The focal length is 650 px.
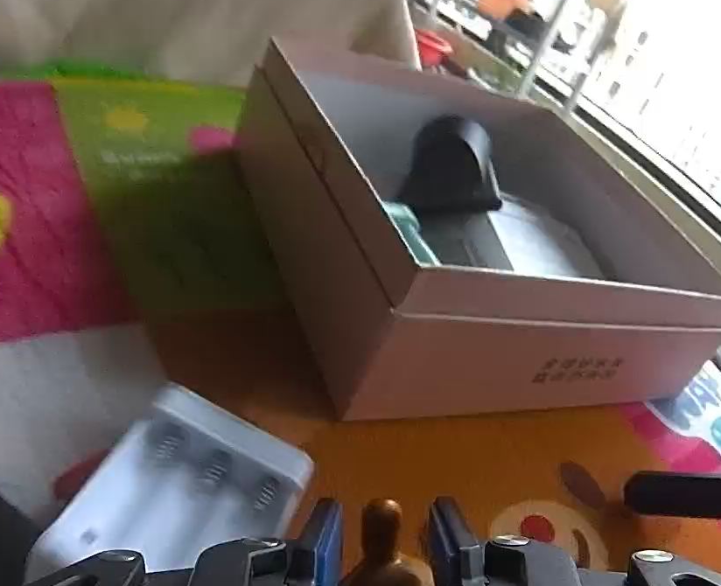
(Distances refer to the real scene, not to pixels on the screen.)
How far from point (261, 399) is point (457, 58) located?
2.598 m

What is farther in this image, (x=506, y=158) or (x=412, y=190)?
(x=506, y=158)

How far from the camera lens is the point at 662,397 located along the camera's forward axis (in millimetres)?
302

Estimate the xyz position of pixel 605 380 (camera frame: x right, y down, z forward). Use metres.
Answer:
(0.104, 0.036, 0.263)

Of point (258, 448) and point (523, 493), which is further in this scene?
point (523, 493)

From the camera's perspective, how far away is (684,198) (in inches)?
76.50

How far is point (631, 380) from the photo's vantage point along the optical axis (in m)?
0.273

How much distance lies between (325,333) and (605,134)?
222.5 cm

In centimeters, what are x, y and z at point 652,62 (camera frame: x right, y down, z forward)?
(108.1, -89.0, 218.7)

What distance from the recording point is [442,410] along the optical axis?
0.764ft

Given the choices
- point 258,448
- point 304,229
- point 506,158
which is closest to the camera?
point 258,448

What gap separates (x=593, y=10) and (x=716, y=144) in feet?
2.119

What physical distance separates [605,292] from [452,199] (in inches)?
4.90

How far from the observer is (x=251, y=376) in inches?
8.74

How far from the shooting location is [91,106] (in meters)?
0.330

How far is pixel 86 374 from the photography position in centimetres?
19.6

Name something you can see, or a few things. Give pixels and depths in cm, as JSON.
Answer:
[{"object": "white battery charger", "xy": [198, 486], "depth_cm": 15.4}]

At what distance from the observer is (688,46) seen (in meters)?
2.080
